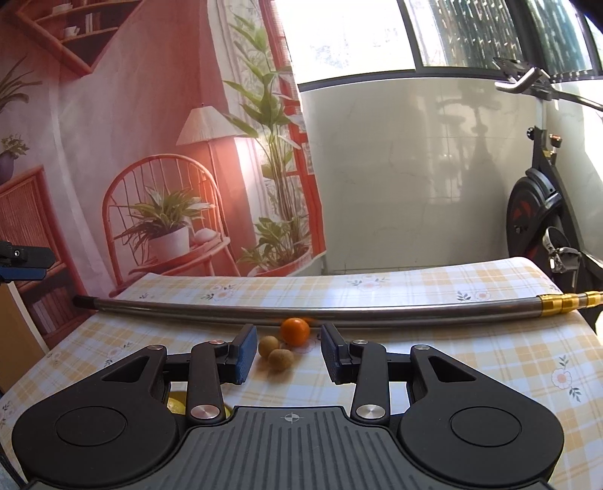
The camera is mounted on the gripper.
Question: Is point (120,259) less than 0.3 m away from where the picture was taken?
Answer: no

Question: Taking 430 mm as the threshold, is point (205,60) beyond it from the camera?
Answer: yes

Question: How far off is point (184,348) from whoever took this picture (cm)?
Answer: approx. 38.6 cm

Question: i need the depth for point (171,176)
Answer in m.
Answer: approx. 0.800 m

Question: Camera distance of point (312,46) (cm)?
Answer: approx. 117.7 cm

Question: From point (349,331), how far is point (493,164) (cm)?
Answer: approx. 131.0 cm

